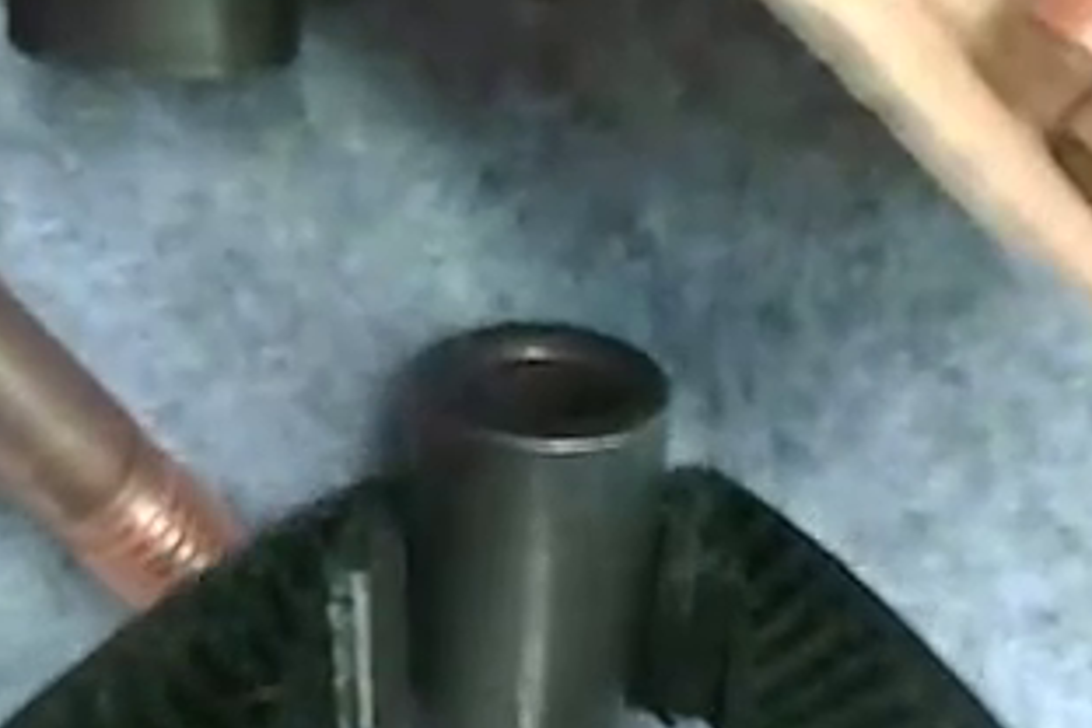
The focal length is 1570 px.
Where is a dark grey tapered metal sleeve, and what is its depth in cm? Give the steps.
Position in the image: (537, 421)
Opposite edges: (411, 581), (648, 590)
Size in pixels = sqrt((648 - 411)^2 + (590 - 581)^2) = 237 px
Physical size ≈ 1.6 cm
Distance from the camera = focal length * physical size / size in pixels = 1570 * 1.6 / 237 = 10.6 cm
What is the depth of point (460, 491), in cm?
10.2
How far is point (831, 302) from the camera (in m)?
0.11
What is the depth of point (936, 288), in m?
0.11
